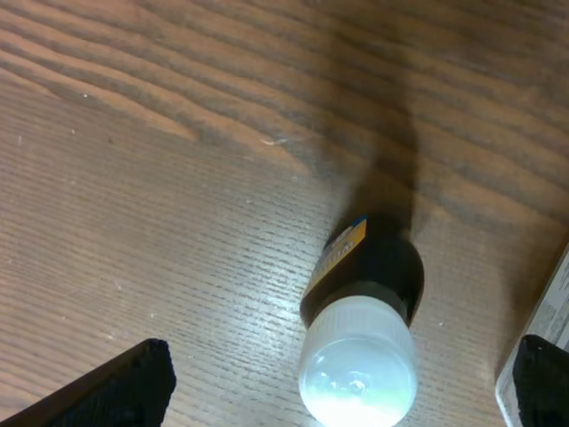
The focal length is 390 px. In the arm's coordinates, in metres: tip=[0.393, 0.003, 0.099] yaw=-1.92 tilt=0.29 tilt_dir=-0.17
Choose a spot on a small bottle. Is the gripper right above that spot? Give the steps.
Small bottle: pixel (364, 289)
Going straight down, the gripper lands at: (329, 357)
Error right in the image ≈ 0.009 m
Error up in the image ≈ 0.010 m
Image right, in the arm's axes = (cos(yaw), sin(yaw)) = (cos(-1.92), sin(-1.92)) = (-0.342, -0.940)
Image up, in the arm's axes = (-sin(yaw), cos(yaw)) = (0.940, -0.342)
Move = error right × image right + error up × image up = 0.009 × (-0.342, -0.940) + 0.010 × (0.940, -0.342) = (0.006, -0.012) m
Target = tip + move = (0.393, 0.003) + (0.006, -0.012) = (0.399, -0.009) m
Length of the move = √(0.006² + (-0.012)²) = 0.013 m
Lined up (within 0.02 m)? 0.013 < 0.02, so yes
